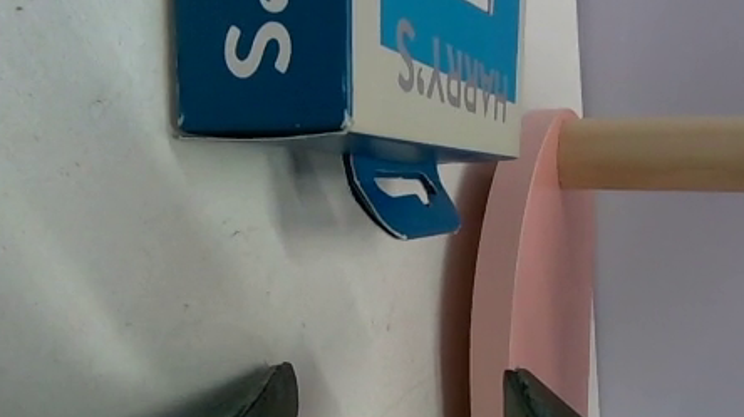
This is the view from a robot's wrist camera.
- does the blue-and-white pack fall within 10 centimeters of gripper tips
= yes
